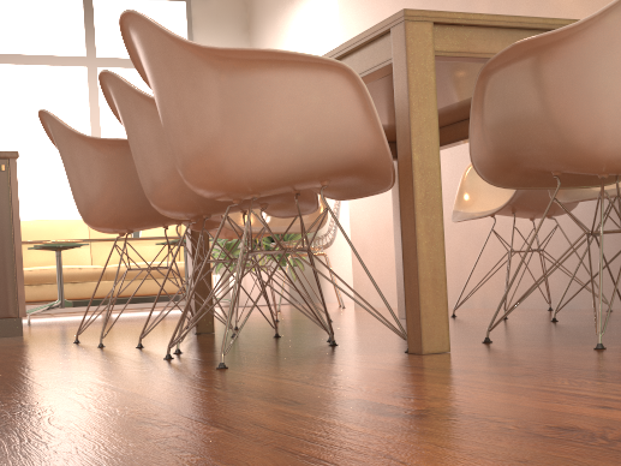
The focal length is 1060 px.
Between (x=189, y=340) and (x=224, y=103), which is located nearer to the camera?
(x=224, y=103)

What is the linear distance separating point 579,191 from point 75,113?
24.9ft

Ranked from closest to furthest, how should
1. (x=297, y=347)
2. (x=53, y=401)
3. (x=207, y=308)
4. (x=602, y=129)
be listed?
1. (x=53, y=401)
2. (x=602, y=129)
3. (x=297, y=347)
4. (x=207, y=308)

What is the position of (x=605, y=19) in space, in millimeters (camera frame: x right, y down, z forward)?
(662, -476, 2378)

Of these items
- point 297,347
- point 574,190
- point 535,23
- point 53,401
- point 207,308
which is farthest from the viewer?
point 207,308

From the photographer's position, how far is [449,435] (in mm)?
1200

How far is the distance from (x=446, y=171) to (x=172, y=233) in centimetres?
412

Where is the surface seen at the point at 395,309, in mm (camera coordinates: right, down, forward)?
(504, 452, 6233)

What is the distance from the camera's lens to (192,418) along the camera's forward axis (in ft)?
4.95

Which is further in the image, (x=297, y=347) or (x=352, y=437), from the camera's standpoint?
(x=297, y=347)

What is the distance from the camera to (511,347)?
2.54m

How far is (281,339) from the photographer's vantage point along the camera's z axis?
3.55 meters

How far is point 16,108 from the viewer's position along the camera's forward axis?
10.3 m

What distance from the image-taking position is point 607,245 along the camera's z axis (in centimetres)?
455

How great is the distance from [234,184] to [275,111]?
0.21 metres

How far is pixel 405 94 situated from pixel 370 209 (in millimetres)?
4322

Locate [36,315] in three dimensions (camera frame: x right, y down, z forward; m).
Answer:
(-2.60, 0.79, 10.23)

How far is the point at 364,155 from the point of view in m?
2.59

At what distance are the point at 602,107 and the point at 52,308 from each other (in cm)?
575

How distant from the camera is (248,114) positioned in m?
2.49

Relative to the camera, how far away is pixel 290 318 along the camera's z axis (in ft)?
18.3

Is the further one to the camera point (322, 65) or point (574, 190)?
point (574, 190)

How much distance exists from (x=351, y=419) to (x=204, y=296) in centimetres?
300
